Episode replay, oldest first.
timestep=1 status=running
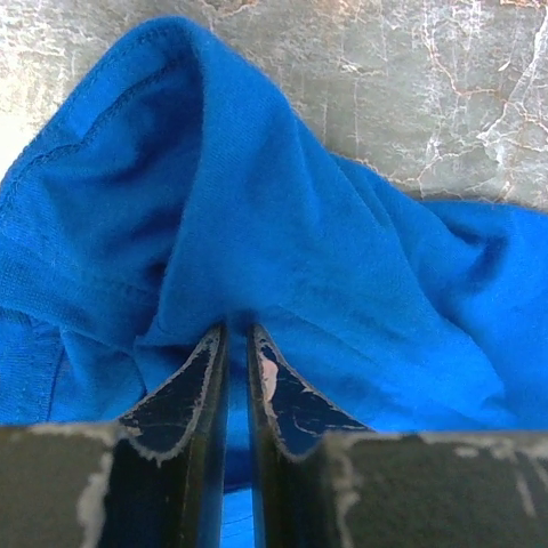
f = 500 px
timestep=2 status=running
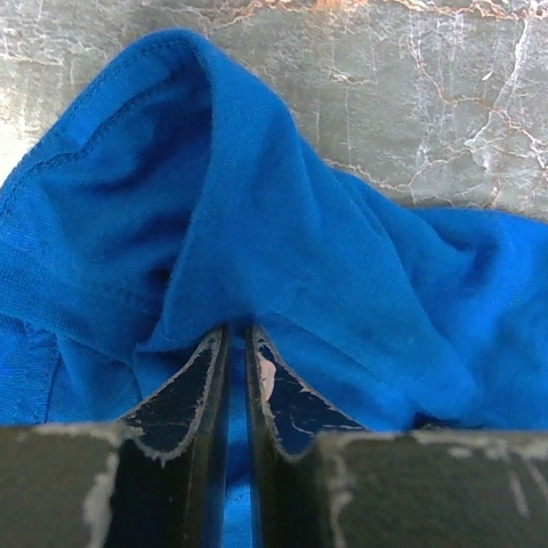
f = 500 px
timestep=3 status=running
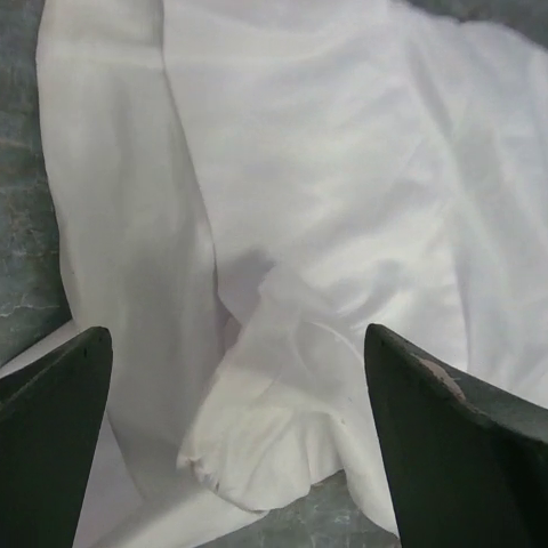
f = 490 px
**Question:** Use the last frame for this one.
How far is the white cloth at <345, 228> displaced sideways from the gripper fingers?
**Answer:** Looks like 0.068 m right.

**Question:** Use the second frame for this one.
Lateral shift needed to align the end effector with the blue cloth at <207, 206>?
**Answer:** Close to 0.006 m left.

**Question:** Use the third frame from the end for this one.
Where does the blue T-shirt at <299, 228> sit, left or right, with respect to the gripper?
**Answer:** I'd say right.

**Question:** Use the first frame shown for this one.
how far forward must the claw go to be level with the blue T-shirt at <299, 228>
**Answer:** The blue T-shirt at <299, 228>: 0.013 m.

